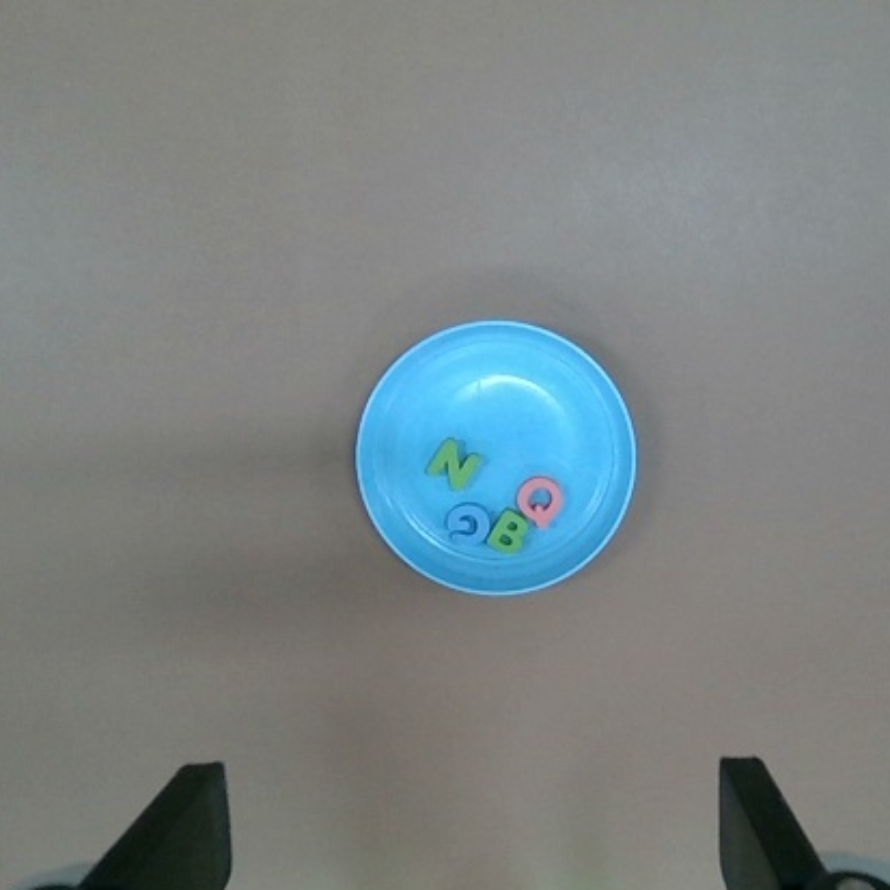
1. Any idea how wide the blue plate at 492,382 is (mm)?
198 mm
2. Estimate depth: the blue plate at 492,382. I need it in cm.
60.1 cm
